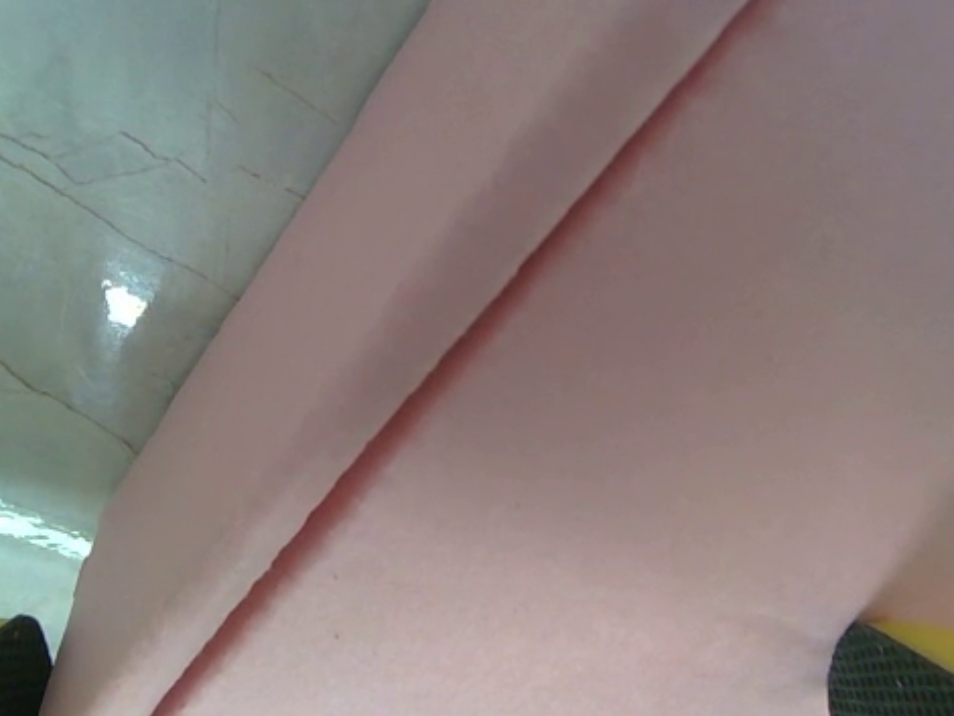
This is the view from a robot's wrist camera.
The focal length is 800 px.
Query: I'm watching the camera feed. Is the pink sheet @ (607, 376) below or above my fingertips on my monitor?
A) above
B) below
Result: A
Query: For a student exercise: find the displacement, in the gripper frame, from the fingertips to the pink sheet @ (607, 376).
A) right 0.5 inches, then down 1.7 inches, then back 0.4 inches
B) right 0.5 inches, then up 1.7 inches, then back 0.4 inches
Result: B
